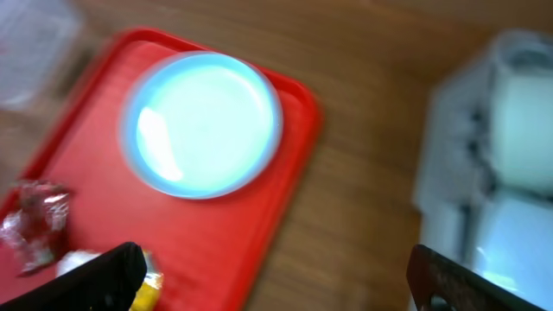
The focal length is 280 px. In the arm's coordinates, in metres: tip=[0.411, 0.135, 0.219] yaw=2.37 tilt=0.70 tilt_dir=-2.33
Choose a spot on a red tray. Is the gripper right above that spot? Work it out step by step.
Red tray: at (206, 237)
Where the gripper would land: (276, 239)
Error right in the image ~ -0.080 m
Error up in the image ~ 0.002 m
Image right, in the arm's axes = (cos(yaw), sin(yaw)) = (cos(2.37), sin(2.37)) = (-0.717, 0.697)
Image up, in the arm's axes = (-sin(yaw), cos(yaw)) = (-0.697, -0.717)
Move = error right * image right + error up * image up = -0.080 * (-0.717, 0.697) + 0.002 * (-0.697, -0.717) = (0.056, -0.057) m
Goal = tip + move = (0.411, 0.135) + (0.056, -0.057) = (0.467, 0.078) m
Distance to move = sqrt(0.056**2 + (-0.057)**2) = 0.080 m
Lined up (within 0.02 m)? 0.080 >= 0.02, so no
